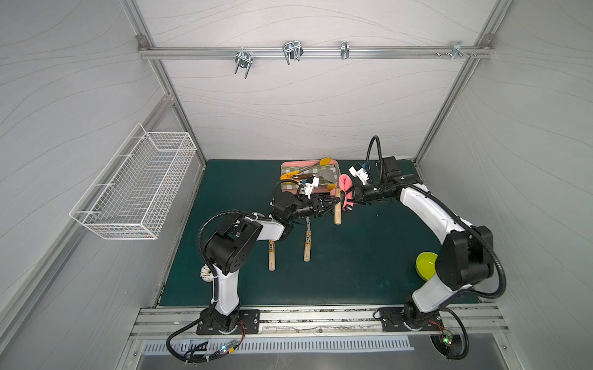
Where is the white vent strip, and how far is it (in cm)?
(405, 343), 71.7 cm
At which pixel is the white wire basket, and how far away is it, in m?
(132, 193), 0.699 m
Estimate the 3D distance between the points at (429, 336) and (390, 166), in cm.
56.5
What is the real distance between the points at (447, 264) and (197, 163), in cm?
119.0
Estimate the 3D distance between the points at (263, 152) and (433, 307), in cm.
96.9
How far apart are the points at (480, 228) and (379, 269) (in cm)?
46.8
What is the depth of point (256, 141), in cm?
116.7
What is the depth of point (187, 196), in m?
1.135
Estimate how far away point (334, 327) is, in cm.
73.8
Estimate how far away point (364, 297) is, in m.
0.811
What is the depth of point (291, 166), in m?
1.196
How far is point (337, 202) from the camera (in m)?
0.793
